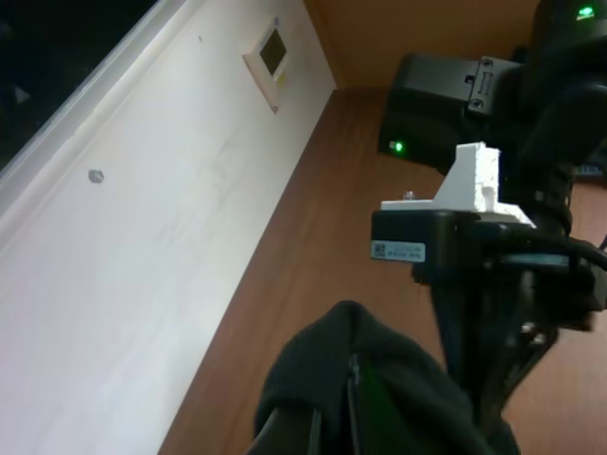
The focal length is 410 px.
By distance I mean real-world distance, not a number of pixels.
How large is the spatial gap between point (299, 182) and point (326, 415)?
812 mm

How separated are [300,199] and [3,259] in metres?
0.504

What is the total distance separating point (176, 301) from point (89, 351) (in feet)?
0.462

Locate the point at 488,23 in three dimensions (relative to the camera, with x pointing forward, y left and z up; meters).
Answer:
(0.728, -0.343, 0.378)

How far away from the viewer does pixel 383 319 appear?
2.037 feet

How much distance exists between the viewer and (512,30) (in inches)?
28.42

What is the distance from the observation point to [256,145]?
0.778 metres

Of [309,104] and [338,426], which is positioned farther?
[309,104]

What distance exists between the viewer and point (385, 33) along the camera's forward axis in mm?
836

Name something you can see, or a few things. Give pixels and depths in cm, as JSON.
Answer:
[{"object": "cloth", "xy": [364, 378], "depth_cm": 7.7}, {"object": "white wall panel", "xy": [124, 253], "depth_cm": 56.9}]

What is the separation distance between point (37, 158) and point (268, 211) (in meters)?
0.420

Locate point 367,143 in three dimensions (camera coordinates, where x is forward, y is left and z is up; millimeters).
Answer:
(857, -136, 177)

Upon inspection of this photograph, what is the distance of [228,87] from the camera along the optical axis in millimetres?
702

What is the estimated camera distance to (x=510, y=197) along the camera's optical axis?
22.1 cm

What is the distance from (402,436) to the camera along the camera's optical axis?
58 millimetres

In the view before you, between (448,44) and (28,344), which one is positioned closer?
(28,344)

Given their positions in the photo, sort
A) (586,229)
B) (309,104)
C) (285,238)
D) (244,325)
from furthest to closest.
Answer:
1. (309,104)
2. (285,238)
3. (244,325)
4. (586,229)

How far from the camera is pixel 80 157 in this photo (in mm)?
510
